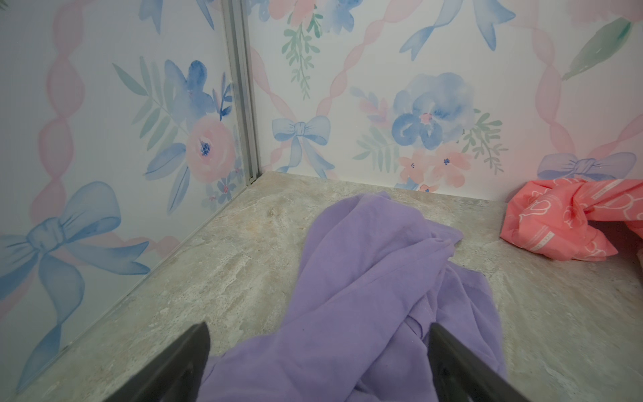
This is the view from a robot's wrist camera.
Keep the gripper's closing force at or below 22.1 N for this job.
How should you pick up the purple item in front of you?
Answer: Pinch a raised fold and lift
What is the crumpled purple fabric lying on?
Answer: A mottled, stone-look surface
Give the 3D distance separating the cloth at [365, 295] and the surface at [205, 339]. I need it in centimetres. Answer in a sentence.
Answer: The actual distance between the cloth at [365, 295] and the surface at [205, 339] is close to 15.3 cm.
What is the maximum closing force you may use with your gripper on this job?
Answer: The maximum closing force is 22.1 N.
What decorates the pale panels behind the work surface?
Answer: Watercolour-style flowers, bows and ribbons
